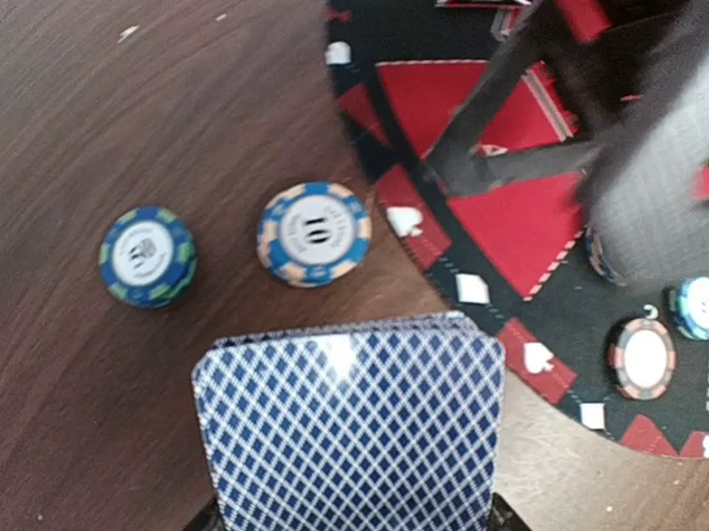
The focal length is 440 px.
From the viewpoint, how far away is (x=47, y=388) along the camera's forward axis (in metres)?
0.160

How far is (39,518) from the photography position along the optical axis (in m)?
0.145

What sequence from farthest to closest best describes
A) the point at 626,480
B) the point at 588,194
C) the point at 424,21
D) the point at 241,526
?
the point at 424,21 > the point at 626,480 > the point at 241,526 > the point at 588,194

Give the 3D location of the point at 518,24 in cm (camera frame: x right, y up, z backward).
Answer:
(5.5, 8.2, -12.7)

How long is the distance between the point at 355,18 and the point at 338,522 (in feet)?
0.754

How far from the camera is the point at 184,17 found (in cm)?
21.0

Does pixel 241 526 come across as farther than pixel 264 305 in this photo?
No

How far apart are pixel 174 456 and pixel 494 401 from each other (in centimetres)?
14.3

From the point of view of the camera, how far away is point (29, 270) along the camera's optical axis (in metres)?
0.172

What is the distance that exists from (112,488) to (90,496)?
0.013 metres

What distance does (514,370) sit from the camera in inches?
6.94

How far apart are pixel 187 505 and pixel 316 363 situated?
0.435ft

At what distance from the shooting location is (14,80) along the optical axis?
196 millimetres

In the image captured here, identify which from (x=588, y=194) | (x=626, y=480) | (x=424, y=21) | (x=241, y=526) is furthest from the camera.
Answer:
(x=424, y=21)

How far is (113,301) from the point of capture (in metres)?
0.172

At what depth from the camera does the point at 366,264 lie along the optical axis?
18.4cm

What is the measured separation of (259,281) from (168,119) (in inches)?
3.76

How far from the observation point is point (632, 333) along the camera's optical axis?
0.177 metres

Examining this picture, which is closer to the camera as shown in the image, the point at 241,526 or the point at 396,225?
the point at 241,526

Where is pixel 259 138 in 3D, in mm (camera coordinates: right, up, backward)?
(-44, 59, -194)

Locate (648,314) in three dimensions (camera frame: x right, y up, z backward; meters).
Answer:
(0.149, -0.023, -0.187)

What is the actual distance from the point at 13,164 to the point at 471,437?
24.8 cm
